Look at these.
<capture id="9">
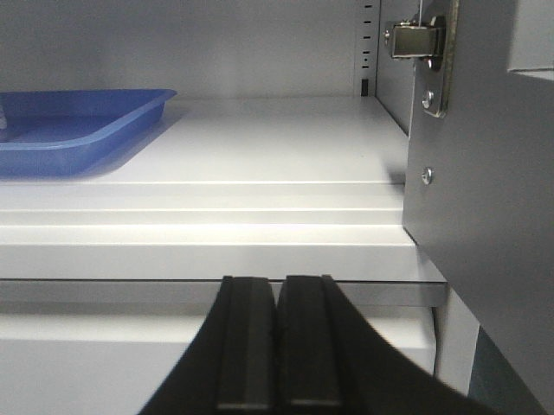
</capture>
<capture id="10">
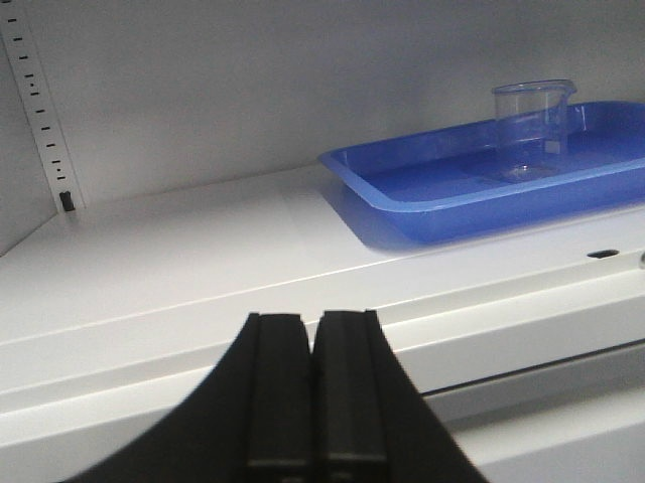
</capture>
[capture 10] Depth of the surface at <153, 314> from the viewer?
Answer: About 28.1 centimeters.
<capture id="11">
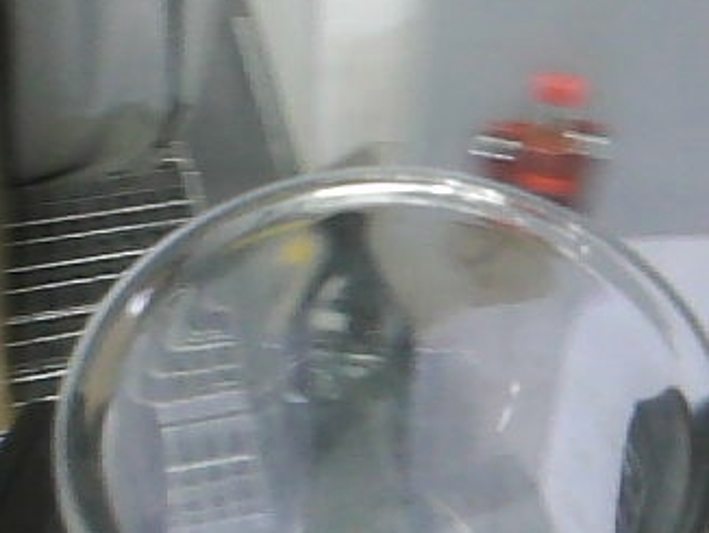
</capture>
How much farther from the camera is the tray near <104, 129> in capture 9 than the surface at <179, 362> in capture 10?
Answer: 13.0 centimeters.
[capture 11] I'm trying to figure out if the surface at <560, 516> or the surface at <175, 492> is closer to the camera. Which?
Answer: The surface at <560, 516>.
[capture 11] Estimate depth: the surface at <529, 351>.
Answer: About 11.6 centimeters.
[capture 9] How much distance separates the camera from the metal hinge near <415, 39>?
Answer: About 21.4 centimeters.
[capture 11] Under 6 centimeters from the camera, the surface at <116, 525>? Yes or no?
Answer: No.
